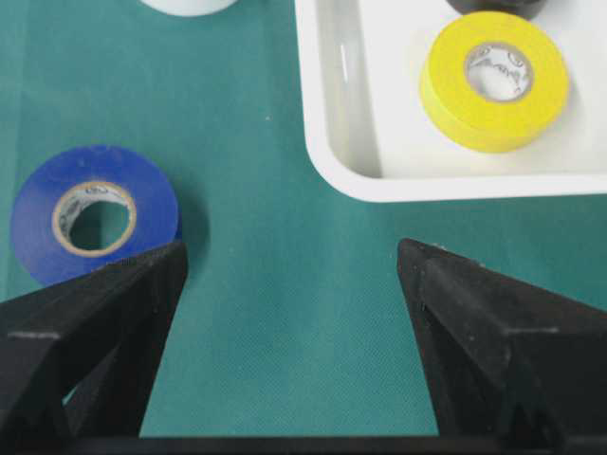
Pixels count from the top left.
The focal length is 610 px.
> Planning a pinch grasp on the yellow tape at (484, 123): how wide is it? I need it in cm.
Around 7.4 centimetres.
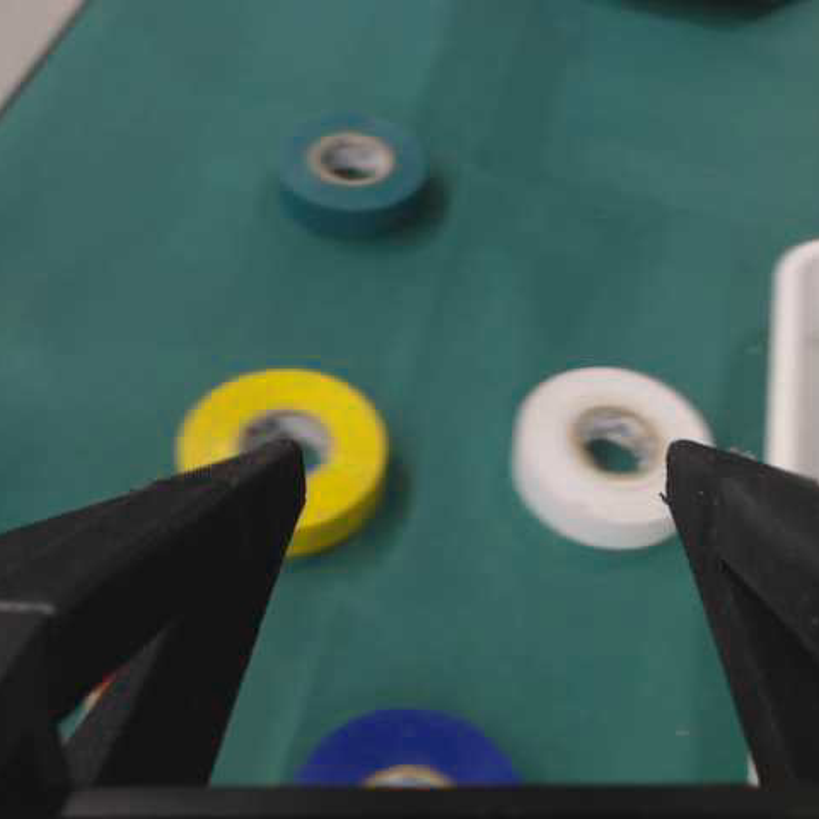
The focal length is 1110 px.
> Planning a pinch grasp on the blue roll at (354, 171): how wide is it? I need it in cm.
Around 6.7 centimetres.
